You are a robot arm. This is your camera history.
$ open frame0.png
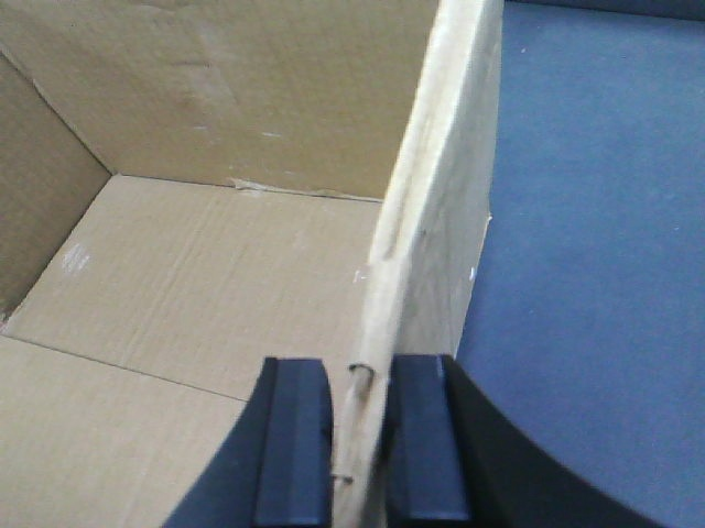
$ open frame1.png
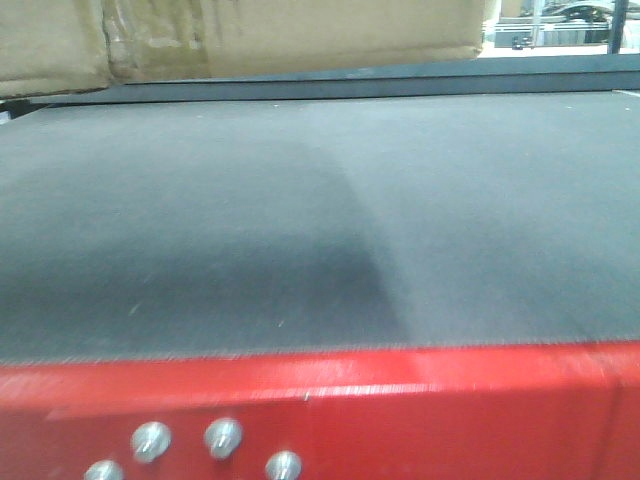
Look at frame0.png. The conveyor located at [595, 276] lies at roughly 52.9 cm from the camera.
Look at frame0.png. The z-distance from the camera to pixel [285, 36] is 26.4 cm.
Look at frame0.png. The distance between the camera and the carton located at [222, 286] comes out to 34.8 cm.
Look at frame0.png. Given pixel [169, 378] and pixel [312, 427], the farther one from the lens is pixel [169, 378].
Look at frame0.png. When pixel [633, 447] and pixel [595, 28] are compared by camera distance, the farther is pixel [595, 28].
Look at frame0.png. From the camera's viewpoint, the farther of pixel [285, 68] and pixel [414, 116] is pixel [285, 68].
